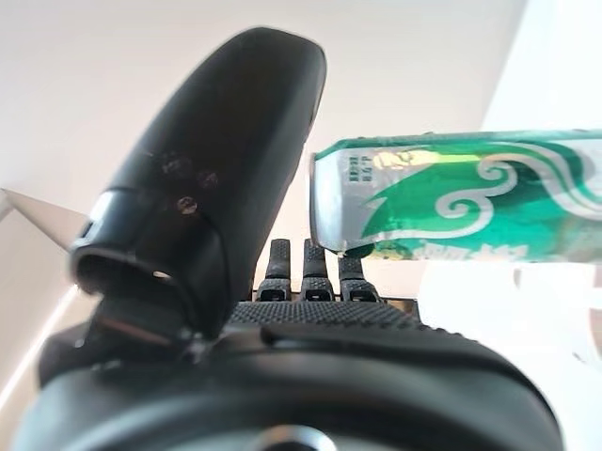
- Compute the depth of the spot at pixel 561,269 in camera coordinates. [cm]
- about 20.0 cm
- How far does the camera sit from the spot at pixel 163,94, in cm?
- about 33.5 cm
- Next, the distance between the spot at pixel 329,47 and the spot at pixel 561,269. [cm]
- about 26.2 cm
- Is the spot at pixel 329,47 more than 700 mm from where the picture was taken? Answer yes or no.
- no
